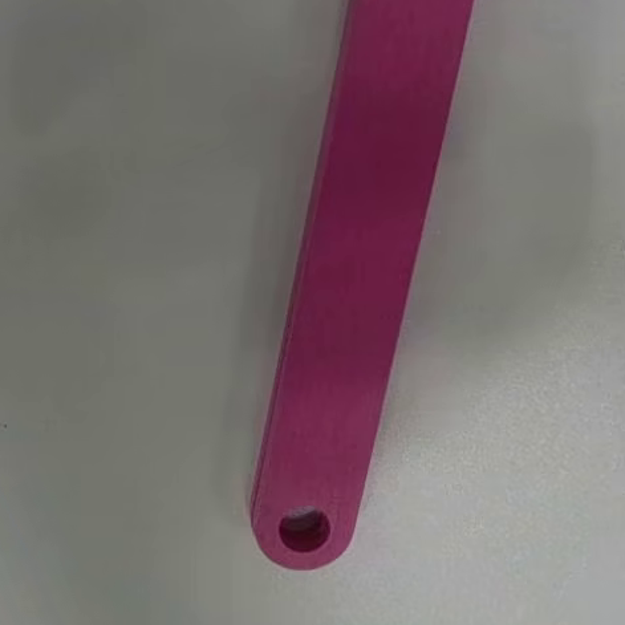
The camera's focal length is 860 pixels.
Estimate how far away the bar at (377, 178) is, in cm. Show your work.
Real size ≈ 1.9 cm
Opposite edges: (318, 166), (432, 191)
Size in pixels = √((432 − 318)² + (191 − 166)²) = 117 px
Depth = focal length × real size / size in pixels = 860 × 1.9 / 117 = 14.0 cm
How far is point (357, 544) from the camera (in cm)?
16.0
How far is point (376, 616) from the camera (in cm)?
16.4
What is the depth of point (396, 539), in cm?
16.0
